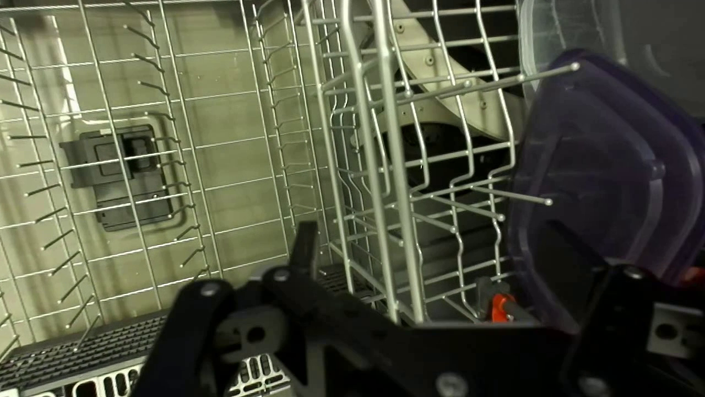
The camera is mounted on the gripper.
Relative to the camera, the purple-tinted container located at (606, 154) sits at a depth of 22.2 cm.
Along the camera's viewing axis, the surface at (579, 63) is 23.8 cm out.
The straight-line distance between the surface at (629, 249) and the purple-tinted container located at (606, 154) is 5.2 cm.
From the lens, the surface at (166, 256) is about 62.5 cm away.
